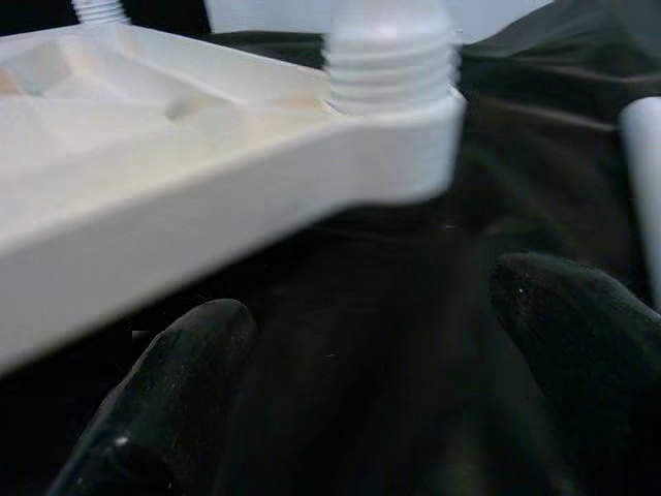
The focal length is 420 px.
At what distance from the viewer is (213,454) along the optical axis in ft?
0.242

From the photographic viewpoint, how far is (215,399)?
7.6 centimetres

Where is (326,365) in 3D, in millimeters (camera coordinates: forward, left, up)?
(119, 1, -34)

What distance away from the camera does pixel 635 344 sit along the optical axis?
0.062 meters

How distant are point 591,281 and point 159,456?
0.256 feet

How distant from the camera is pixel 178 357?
0.232 ft

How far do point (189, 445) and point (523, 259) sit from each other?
0.257 ft

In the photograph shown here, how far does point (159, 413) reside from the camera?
62 mm

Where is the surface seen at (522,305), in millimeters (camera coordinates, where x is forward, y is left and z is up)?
(87, -40, -13)

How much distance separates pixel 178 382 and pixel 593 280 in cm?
7.6

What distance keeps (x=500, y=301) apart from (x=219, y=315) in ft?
0.208

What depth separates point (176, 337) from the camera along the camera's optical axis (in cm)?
7.5

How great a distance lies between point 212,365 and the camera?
0.248ft

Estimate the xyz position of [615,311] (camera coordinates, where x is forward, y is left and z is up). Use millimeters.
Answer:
(68, -46, -11)

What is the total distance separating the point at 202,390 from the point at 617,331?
2.66 inches

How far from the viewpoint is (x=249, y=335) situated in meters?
0.094

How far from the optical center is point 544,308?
0.261 feet
